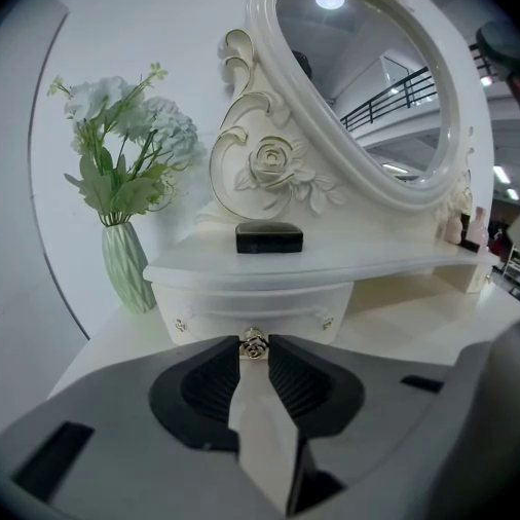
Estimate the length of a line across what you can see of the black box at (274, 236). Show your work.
True span ≈ 6.4 cm
Opposite edges: (235, 236), (302, 236)
Apparent span = 302 - 235 = 67 px
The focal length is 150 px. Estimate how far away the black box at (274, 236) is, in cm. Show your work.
Distance = focal length · true span / apparent span = 150 · 6.4 / 67 = 14.3 cm
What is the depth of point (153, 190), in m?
0.150
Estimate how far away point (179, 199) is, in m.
0.229
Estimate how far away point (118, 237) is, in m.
0.146
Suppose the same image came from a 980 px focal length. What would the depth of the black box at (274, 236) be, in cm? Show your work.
Distance = focal length · true span / apparent span = 980 · 6.4 / 67 = 93.6 cm
